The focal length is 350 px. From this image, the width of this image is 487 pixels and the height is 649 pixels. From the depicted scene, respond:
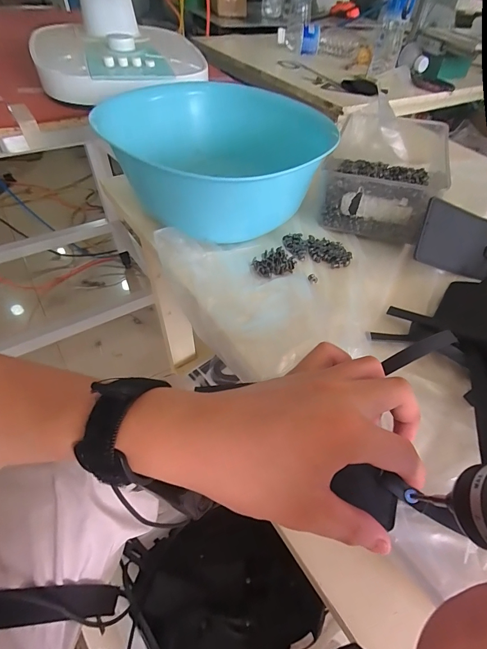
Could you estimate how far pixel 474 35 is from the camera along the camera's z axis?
2.765ft

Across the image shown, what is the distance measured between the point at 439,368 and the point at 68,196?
6.557 feet

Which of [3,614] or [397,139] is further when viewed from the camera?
[397,139]

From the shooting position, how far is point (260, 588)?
22.84 inches

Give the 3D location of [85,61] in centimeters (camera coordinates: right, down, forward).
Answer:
(-22.1, -37.4, 54.7)

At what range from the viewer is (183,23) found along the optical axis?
125.5 centimetres

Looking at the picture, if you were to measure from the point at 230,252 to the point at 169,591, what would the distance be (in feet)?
2.027

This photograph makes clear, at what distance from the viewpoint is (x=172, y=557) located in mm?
651

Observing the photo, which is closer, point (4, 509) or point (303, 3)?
point (4, 509)

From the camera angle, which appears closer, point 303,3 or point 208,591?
point 208,591

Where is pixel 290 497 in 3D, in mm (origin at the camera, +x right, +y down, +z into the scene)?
(25, 87, 166)

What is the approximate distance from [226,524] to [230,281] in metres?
0.576

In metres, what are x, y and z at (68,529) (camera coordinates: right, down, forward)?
(-0.190, 0.229, 0.387)

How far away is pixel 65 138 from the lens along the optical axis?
0.529 m

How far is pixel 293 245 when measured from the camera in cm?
37.4

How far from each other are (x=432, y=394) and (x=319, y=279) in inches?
5.98

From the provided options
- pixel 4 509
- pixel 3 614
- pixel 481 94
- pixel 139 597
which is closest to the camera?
pixel 3 614

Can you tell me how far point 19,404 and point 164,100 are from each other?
15.14 inches

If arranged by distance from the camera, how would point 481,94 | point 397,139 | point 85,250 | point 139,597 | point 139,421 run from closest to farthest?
point 139,421 < point 397,139 < point 139,597 < point 481,94 < point 85,250

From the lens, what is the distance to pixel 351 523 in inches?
6.86

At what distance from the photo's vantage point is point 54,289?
140.6 centimetres

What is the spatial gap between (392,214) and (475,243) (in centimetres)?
9.1

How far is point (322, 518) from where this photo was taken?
0.170 m
